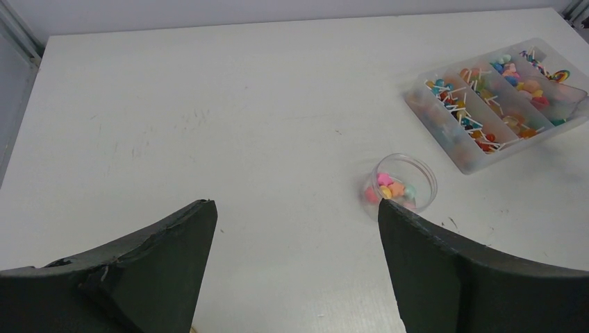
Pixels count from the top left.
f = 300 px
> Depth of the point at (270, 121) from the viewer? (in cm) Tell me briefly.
In this image, the depth of the point at (270, 121) is roughly 49.3 centimetres.
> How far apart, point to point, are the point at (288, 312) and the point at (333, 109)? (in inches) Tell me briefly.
Between the point at (288, 312) and the point at (333, 109), the distance is 12.7 inches.
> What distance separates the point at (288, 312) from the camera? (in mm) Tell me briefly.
From where the picture was taken, the point at (288, 312) is about 353 millimetres away.
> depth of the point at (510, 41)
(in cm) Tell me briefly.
From the lens, the point at (510, 41) is about 63.7 centimetres away.
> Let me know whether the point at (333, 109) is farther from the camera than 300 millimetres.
yes
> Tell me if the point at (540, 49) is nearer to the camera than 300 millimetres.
no
